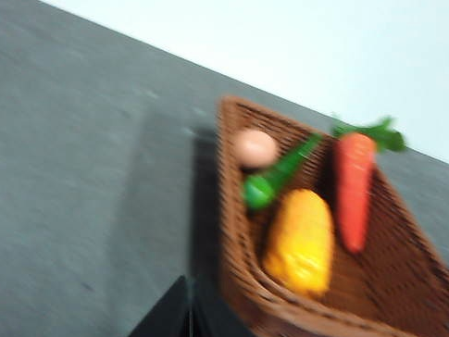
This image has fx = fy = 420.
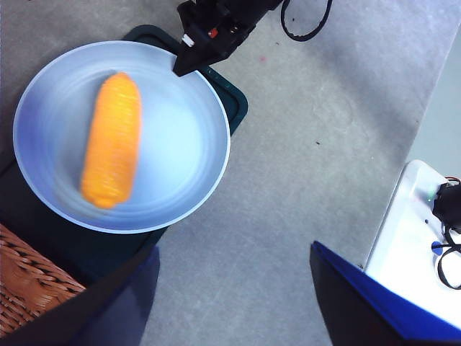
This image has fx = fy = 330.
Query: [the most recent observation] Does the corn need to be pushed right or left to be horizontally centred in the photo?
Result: Right
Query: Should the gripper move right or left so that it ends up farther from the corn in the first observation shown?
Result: Left
